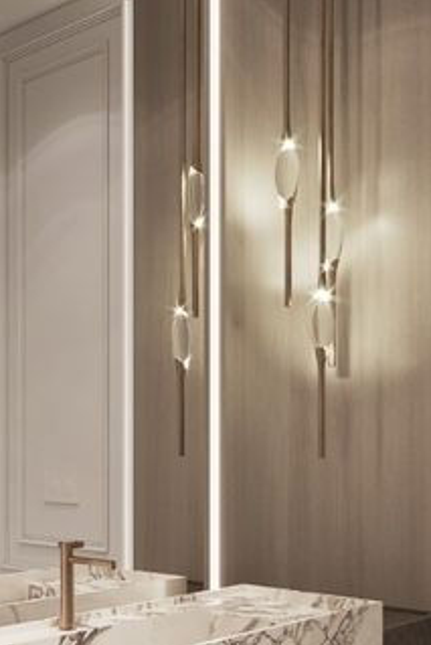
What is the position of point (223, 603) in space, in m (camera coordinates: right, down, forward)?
(0.02, 0.58, 2.01)

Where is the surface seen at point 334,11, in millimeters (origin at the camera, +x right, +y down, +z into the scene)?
(290, -754, 2566)

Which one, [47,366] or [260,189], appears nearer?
[47,366]

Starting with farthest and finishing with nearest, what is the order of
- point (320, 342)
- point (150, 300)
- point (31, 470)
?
point (320, 342)
point (150, 300)
point (31, 470)

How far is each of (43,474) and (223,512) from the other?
2.32 feet

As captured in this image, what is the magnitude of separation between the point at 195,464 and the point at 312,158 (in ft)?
2.73

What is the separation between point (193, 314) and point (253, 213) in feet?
1.27

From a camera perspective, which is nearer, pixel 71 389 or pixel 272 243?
pixel 71 389

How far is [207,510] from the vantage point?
7.39 ft

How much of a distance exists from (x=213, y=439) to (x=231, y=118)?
0.74 m

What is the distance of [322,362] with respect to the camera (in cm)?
246

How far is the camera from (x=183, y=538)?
214 cm

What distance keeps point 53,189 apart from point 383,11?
1.11m

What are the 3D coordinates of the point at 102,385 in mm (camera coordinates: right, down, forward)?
(-212, 118, 1866)

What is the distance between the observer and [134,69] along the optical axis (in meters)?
2.00

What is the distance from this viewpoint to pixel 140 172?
1999 millimetres

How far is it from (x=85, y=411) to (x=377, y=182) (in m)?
1.02

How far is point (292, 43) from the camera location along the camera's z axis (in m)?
2.58

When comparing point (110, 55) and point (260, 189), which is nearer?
point (110, 55)

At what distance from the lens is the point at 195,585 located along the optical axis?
86.1 inches

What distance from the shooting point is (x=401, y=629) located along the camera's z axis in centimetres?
211

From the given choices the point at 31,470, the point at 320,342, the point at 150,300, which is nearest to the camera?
the point at 31,470

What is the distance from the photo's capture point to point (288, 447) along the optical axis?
251 centimetres
